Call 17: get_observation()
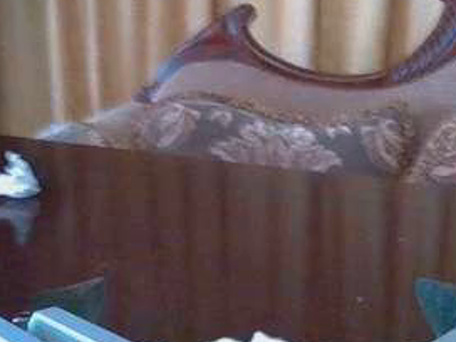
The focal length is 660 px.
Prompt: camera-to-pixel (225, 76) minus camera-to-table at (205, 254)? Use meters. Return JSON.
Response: {"value_m": 1.39}

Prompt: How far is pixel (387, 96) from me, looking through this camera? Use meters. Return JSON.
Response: {"value_m": 1.71}

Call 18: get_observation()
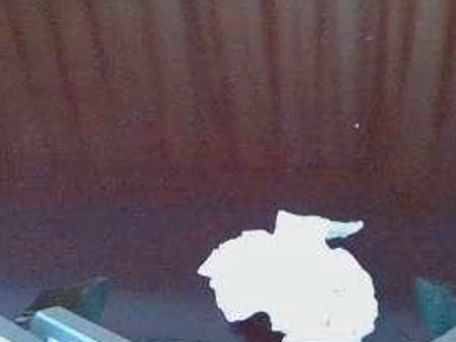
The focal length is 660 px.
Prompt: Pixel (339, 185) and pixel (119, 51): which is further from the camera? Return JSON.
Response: {"value": "pixel (119, 51)"}

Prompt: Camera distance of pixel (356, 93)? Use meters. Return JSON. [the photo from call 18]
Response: {"value_m": 0.35}

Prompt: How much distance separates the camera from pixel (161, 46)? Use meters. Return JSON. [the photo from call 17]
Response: {"value_m": 2.59}

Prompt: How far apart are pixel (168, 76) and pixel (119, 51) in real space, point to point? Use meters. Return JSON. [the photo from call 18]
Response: {"value_m": 0.05}

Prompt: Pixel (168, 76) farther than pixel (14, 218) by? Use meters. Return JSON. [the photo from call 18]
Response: {"value_m": 0.09}

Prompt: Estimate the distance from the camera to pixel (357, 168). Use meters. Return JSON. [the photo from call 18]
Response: {"value_m": 0.30}

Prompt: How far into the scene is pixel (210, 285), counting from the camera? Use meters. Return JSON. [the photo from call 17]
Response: {"value_m": 0.42}

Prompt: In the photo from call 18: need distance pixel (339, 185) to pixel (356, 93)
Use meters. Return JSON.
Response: {"value_m": 0.08}

